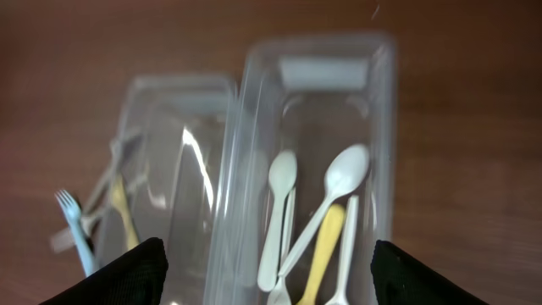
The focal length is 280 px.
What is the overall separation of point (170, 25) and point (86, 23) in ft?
0.627

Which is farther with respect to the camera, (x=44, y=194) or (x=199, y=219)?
(x=44, y=194)

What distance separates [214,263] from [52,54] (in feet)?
1.649

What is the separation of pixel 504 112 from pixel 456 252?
0.504ft

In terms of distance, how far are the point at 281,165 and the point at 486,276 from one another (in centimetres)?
22.9

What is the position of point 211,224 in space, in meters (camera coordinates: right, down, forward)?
(-0.073, 0.093, 0.351)

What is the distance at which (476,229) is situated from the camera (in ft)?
0.886

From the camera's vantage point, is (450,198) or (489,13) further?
(489,13)

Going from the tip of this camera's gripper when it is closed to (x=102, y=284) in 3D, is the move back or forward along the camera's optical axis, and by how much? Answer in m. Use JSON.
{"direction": "back", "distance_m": 0.033}

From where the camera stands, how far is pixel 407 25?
33.2 centimetres

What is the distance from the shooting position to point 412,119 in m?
0.308

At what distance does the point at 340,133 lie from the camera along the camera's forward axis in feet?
1.072

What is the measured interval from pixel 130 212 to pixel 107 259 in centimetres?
7.3

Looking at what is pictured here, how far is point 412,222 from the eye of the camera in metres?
0.287

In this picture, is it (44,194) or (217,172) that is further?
(44,194)

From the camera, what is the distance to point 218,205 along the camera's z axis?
1.152 feet

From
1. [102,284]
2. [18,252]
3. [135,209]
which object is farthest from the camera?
[18,252]

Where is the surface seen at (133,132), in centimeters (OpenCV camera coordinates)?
(-20.7, -2.9, 41.9)

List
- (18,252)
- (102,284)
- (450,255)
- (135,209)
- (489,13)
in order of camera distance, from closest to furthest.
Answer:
(102,284)
(450,255)
(489,13)
(135,209)
(18,252)

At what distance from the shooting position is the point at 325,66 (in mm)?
287

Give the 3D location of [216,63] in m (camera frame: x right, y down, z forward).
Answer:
(-0.076, -0.129, 0.402)

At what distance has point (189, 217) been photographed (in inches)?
14.24

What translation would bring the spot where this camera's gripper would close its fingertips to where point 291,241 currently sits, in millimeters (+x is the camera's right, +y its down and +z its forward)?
(27, 68, 220)

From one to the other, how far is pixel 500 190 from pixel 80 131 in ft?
1.890

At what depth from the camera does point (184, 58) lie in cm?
42.0

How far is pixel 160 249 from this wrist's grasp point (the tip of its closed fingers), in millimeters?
36

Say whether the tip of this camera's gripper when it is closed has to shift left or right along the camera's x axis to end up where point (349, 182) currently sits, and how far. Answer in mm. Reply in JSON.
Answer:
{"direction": "right", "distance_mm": 89}
